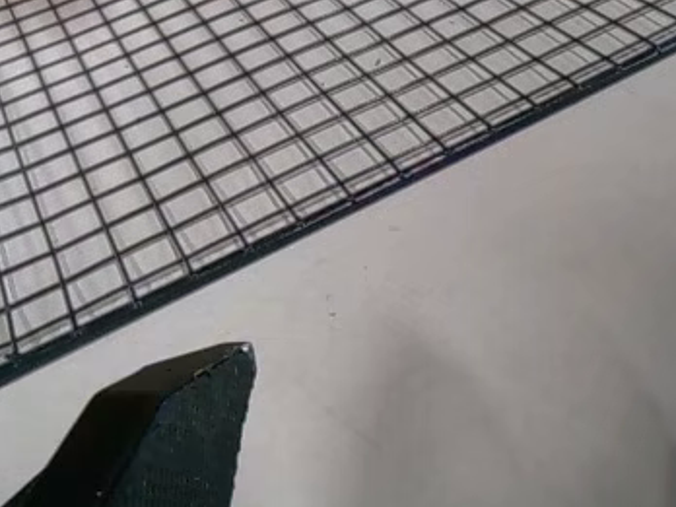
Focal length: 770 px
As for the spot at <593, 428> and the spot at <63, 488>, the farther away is the spot at <593, 428>.
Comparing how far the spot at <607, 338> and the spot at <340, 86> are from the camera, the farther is the spot at <340, 86>.
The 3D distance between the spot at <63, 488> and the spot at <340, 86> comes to 6 inches.
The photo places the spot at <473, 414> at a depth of 5 inches.
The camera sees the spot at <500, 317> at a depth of 5 inches.
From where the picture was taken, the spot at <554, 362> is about 5 inches away.
